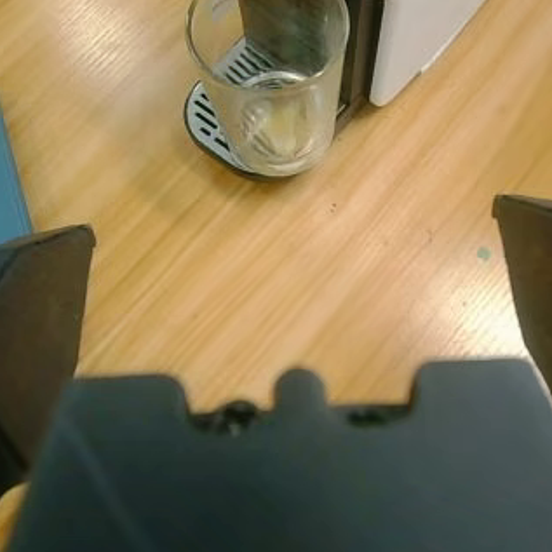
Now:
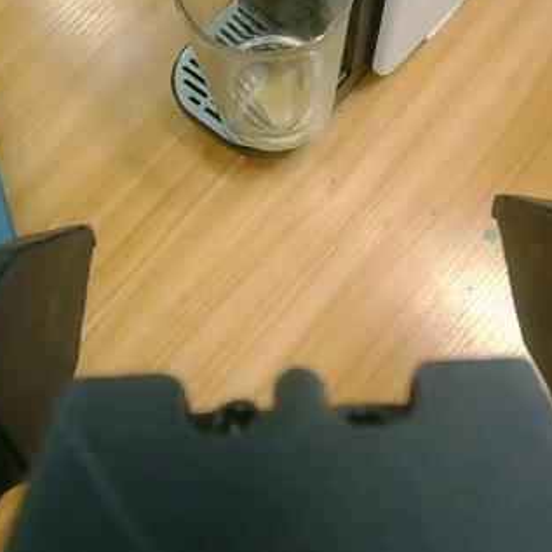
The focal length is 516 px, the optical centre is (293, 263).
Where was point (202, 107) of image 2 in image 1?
[212, 137]
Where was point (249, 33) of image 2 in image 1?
[256, 70]
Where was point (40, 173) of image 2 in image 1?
[62, 199]
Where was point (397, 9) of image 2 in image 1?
[390, 47]
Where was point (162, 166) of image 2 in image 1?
[175, 191]
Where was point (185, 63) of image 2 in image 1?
[197, 98]
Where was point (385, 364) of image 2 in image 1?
[386, 374]
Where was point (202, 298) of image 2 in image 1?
[212, 314]
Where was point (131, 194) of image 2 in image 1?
[146, 217]
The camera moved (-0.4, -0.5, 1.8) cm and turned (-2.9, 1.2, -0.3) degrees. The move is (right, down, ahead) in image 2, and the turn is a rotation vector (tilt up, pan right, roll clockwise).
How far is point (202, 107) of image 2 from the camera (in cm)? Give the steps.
Match in image 1: (212, 137)
Lens distortion: small
Corrected for the turn = (212, 137) rotated by (2.9, -1.2, 0.3) degrees = (200, 108)
Shift in x = 200 - 202 = -2 px, too small to triangulate
Estimated depth ~ 28.3 cm
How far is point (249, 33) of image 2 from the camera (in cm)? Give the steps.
Match in image 1: (256, 70)
Lens distortion: small
Corrected for the turn = (256, 70) rotated by (2.9, -1.2, 0.3) degrees = (245, 39)
Shift in y = 39 - 33 = 6 px, too small to triangulate
Estimated depth ~ 29.0 cm
